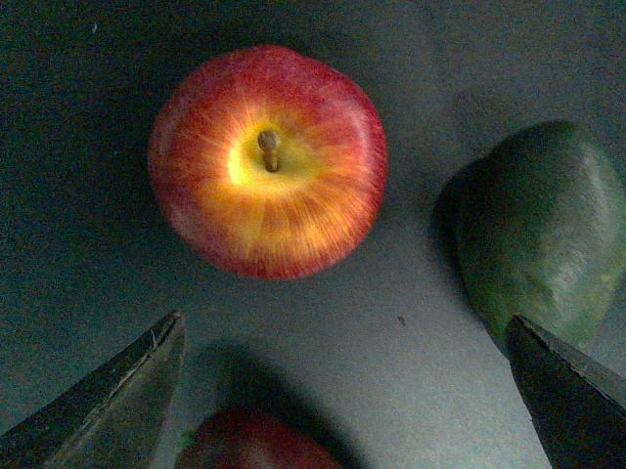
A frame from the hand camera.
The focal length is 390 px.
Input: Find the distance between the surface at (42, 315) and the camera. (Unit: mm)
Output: 184 mm
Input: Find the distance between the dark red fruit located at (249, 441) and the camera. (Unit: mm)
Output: 151 mm
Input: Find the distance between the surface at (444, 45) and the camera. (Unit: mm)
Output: 177 mm
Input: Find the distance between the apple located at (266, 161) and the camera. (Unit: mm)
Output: 123 mm
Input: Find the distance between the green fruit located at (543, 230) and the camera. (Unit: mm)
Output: 130 mm
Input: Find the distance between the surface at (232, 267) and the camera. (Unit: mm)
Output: 127 mm
